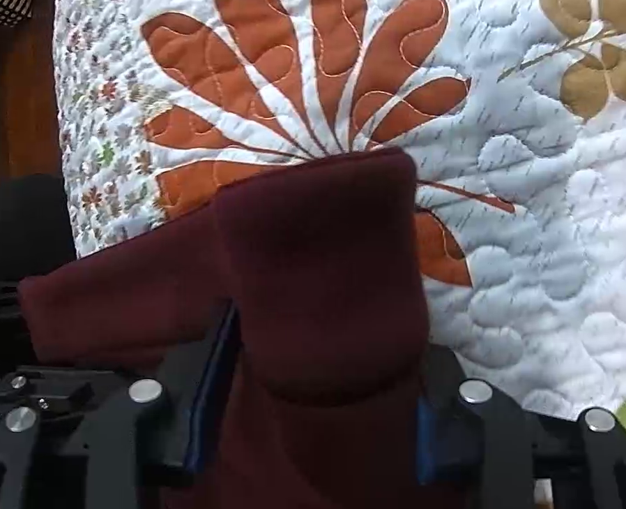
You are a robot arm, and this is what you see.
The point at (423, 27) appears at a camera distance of 14.3 centimetres.
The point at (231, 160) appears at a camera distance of 17.8 centimetres.
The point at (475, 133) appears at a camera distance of 14.3 centimetres.
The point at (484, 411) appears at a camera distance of 7.3 centimetres.
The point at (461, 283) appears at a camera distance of 15.8 centimetres.
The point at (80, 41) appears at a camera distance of 21.5 centimetres.
